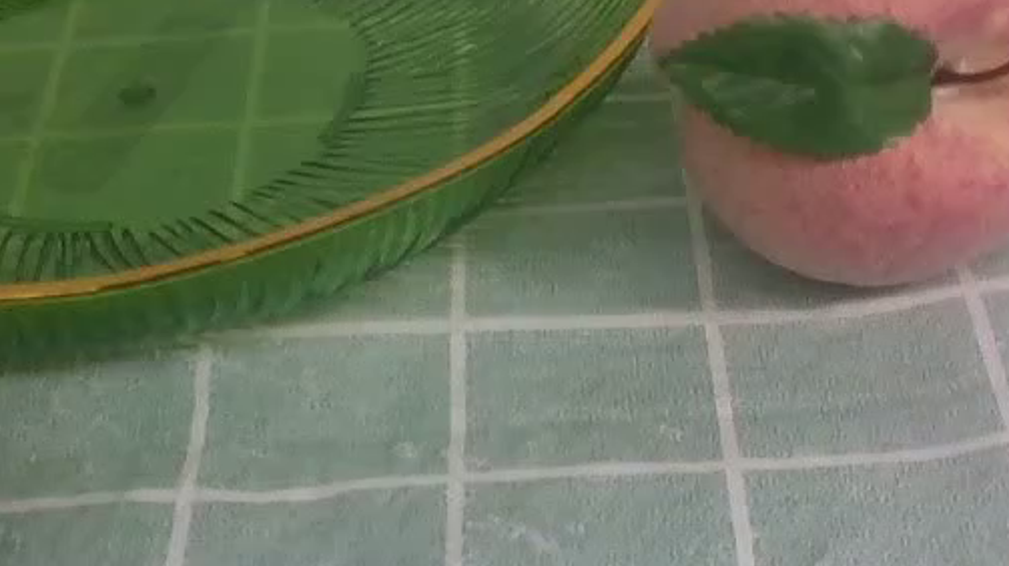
Measure the width of the leaf at pixel (807, 81) from the image. Answer in inches.
Answer:
0.9 in
How long do you think the leaf at pixel (807, 81) is? Answer in inches.
Answer:
1.7 in
